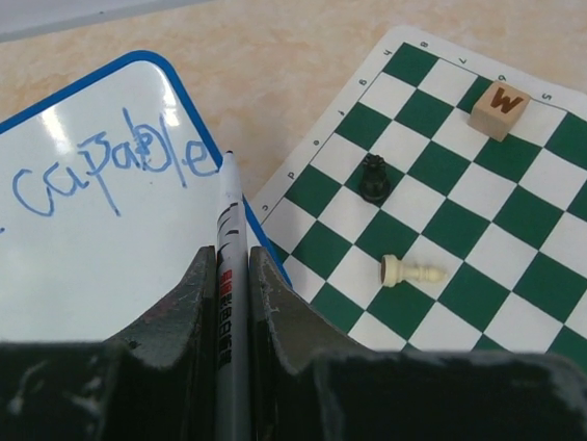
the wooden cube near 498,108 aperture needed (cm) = 3
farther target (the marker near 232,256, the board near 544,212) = board
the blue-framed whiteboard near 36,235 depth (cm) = 30
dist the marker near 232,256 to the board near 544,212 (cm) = 30
